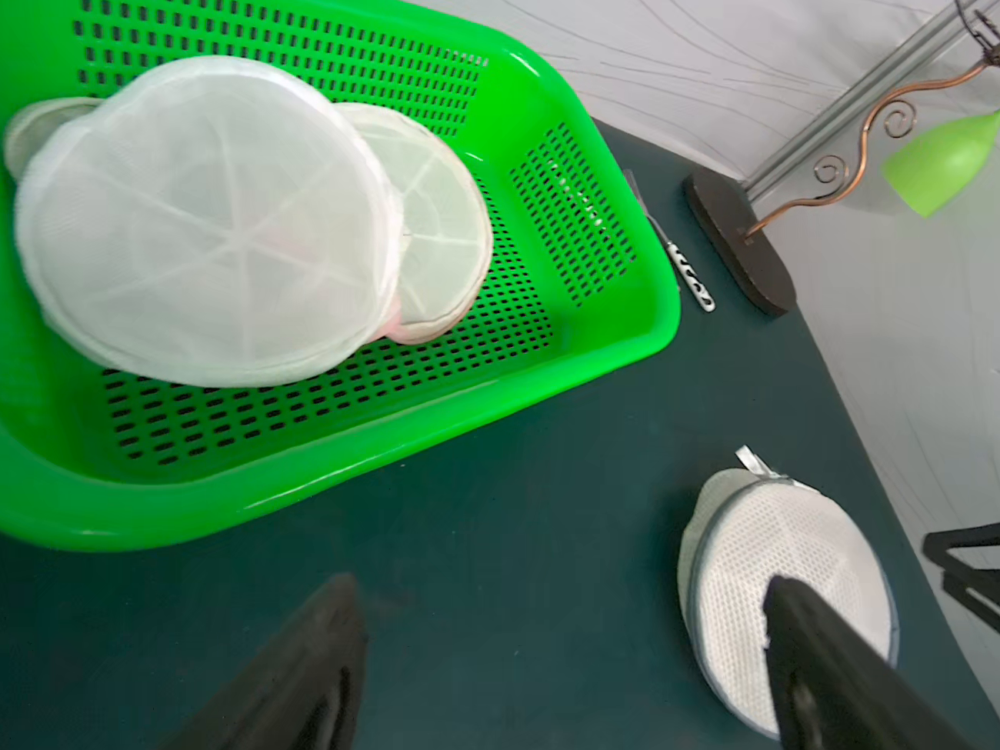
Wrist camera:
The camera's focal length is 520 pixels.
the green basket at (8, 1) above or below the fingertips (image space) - Above.
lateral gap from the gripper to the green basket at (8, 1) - 24.0 cm left.
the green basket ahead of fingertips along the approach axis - 19.3 cm.
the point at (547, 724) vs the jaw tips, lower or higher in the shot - Lower.
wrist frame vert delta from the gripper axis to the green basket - 10.0 cm up.
